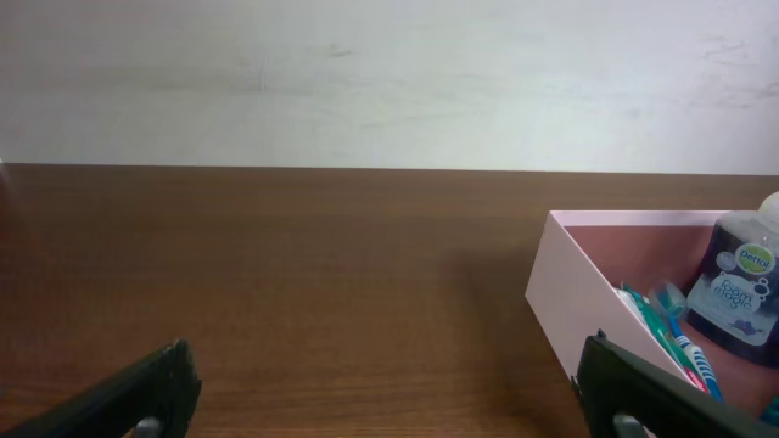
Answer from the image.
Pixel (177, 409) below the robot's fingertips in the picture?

yes

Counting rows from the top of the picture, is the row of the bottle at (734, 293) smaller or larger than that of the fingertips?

smaller

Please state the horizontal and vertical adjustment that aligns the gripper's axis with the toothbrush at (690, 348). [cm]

right 23.6 cm; down 15.2 cm

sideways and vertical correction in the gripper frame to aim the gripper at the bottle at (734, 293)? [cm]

right 26.5 cm; down 11.0 cm

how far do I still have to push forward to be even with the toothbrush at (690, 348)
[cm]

16.0 cm

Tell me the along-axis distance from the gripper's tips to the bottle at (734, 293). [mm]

175 mm

